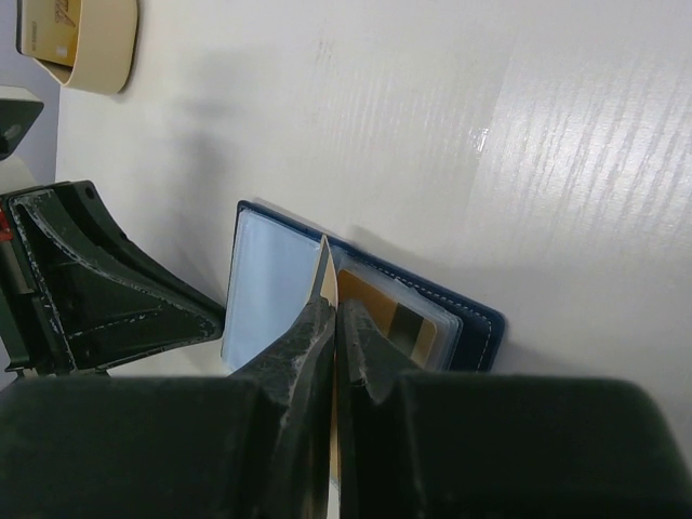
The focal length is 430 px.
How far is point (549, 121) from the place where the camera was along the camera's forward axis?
0.13m

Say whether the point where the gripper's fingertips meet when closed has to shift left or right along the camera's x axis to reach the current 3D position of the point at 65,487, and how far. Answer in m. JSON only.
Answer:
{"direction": "left", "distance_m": 0.016}

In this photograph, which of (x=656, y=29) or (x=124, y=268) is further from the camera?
(x=124, y=268)

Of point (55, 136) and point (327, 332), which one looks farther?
point (55, 136)

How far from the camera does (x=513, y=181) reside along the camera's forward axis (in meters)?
0.14

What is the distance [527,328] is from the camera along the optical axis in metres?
0.14

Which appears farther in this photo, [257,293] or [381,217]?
[257,293]

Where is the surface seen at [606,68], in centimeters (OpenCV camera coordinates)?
(7.6, -5.4, 12.1)

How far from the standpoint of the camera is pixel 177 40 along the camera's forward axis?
0.30m

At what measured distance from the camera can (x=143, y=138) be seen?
1.148ft

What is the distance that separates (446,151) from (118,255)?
0.641 ft

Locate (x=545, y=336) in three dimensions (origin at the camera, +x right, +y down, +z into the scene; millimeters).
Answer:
(65, 26, 135)

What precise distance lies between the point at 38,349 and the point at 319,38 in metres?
0.21

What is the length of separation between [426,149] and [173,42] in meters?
0.24

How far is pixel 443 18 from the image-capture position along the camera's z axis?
0.16m

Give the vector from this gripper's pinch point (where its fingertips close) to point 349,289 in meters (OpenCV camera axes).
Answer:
(0.005, -0.005, 0.026)

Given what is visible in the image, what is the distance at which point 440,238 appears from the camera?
0.16 meters

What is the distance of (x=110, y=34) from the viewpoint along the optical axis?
1.098 feet

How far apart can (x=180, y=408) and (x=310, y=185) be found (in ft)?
0.60

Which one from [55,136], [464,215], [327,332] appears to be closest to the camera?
[327,332]

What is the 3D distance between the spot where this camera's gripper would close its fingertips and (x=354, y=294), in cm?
2.5

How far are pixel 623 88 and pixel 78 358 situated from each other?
0.883 feet

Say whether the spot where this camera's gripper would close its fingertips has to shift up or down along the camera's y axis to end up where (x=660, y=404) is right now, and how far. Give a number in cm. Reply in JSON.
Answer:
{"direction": "down", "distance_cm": 2.2}

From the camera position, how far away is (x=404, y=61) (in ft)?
0.56

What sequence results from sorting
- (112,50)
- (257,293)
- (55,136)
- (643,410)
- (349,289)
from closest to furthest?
(643,410)
(349,289)
(257,293)
(112,50)
(55,136)

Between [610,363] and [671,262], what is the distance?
3.3cm

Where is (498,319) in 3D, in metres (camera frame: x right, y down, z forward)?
(0.053, 0.021, 0.143)
